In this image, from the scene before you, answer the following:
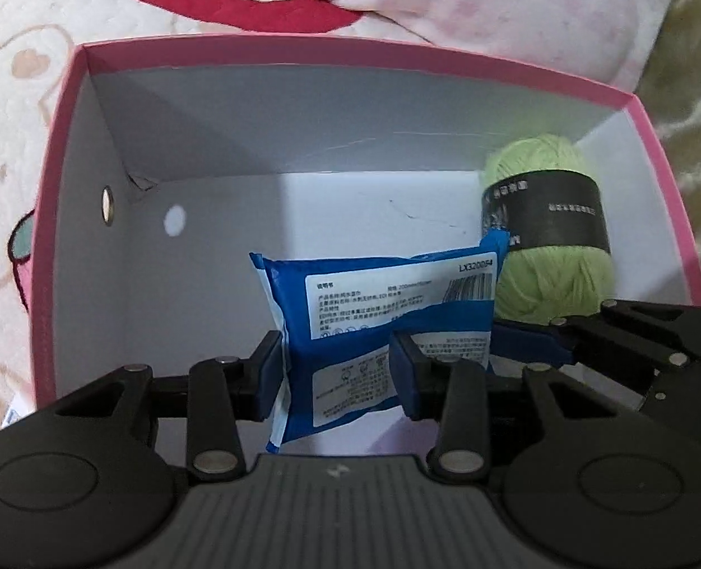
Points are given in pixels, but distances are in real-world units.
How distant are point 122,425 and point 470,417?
0.066m

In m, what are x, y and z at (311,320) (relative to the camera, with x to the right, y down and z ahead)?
(-0.012, 0.012, 0.135)

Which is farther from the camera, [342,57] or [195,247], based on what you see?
[195,247]

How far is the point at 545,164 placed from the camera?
0.199 metres

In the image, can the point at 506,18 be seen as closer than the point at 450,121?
No

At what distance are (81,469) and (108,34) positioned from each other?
0.902 feet

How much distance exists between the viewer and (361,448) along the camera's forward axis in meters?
0.206

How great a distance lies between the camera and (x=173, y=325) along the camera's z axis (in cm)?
19.5

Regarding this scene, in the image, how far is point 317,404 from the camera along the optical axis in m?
0.151

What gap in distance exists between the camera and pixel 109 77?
0.392 feet

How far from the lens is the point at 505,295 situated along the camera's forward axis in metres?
0.204

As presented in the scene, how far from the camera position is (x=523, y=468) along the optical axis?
5.9 centimetres

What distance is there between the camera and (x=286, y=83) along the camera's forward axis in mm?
150

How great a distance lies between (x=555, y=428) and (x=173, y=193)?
207 mm

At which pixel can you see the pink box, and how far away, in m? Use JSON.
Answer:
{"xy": [66, 167], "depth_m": 0.106}

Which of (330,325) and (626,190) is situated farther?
(626,190)

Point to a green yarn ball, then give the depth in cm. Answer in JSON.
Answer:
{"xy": [548, 233], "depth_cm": 19.0}

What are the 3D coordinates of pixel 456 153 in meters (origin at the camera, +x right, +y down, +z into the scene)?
(0.064, -0.076, 0.234)

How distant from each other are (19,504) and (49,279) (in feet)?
0.235

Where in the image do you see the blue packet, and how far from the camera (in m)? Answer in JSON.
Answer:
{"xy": [381, 313], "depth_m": 0.145}
